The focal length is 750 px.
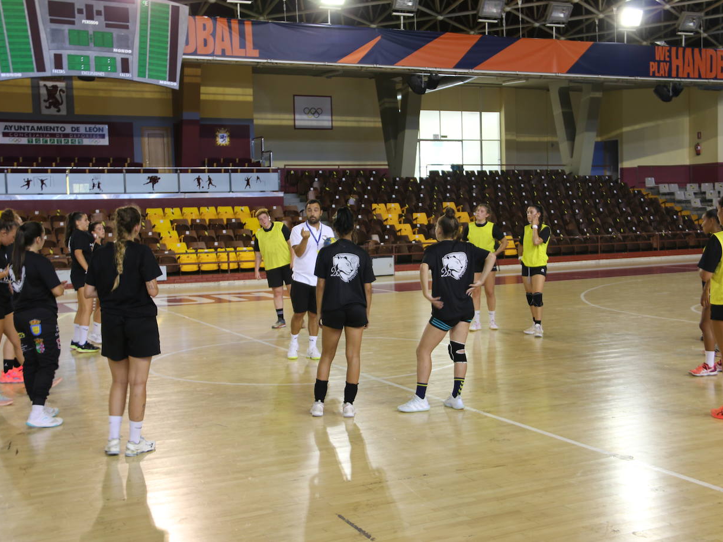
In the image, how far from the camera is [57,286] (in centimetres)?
615

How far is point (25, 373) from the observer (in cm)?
622

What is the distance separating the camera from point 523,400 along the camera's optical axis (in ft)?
22.3

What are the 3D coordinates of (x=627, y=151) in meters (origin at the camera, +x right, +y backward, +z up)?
(13.08, -36.69, 5.88)

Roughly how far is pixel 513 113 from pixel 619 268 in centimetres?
1482

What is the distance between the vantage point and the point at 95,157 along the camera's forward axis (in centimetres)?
2702

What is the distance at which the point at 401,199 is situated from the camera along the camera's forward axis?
26591mm

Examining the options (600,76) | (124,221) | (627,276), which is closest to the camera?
(124,221)

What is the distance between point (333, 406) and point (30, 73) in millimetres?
16782

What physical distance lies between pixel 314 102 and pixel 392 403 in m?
26.1

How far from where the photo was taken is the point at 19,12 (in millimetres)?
19491

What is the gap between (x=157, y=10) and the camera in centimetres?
2077

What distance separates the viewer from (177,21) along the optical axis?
21031 mm

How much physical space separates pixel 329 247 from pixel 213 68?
939 inches

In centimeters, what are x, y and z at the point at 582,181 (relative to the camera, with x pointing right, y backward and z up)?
(907, -3065, 367)

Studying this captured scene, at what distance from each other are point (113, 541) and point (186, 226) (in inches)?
734

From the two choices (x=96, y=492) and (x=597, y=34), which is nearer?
(x=96, y=492)

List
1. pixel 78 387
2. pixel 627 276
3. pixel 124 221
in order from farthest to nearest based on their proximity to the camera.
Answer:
pixel 627 276
pixel 78 387
pixel 124 221

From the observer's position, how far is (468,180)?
29.0 meters

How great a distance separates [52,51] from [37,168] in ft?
12.8

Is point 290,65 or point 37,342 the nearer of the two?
point 37,342

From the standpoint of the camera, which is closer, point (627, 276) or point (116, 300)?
point (116, 300)

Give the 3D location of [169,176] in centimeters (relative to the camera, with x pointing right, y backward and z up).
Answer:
(-603, -2372, 297)
